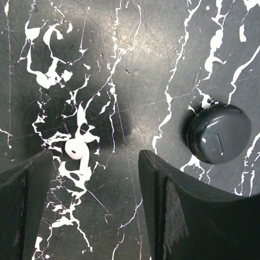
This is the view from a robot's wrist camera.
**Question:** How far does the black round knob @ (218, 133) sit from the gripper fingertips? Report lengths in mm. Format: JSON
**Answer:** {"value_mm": 92}

